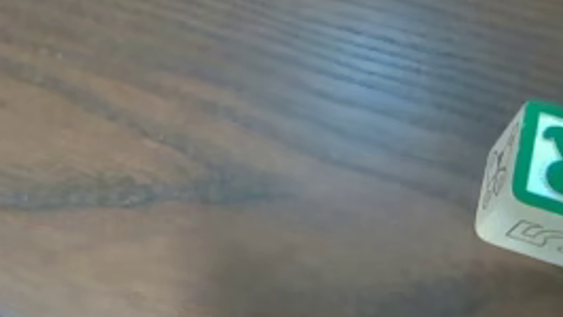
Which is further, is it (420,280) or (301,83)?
(301,83)

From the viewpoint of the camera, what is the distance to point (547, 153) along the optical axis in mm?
172

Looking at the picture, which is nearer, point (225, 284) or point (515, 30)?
point (225, 284)

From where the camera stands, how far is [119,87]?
0.682 ft

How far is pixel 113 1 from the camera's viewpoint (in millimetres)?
221

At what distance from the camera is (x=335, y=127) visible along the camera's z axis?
0.672ft

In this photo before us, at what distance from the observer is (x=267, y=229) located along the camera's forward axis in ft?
0.628

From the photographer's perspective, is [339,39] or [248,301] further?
[339,39]

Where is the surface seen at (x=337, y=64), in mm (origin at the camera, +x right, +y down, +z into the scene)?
(17, -29, 214)

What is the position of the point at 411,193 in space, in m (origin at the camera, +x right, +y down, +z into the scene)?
(0.037, 0.010, 0.198)

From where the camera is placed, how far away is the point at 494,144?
7.77 inches

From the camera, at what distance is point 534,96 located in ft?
0.695

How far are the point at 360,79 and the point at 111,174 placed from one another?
0.080 metres

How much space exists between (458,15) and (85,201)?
13.1 centimetres

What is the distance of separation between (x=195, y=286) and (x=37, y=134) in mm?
66

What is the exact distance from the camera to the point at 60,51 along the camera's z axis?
0.212 meters

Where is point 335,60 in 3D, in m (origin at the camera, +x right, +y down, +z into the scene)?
(0.017, -0.031, 0.215)

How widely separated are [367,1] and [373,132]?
48 millimetres

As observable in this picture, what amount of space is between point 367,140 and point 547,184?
0.054m

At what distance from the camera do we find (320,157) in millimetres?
201

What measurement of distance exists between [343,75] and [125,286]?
9.0cm
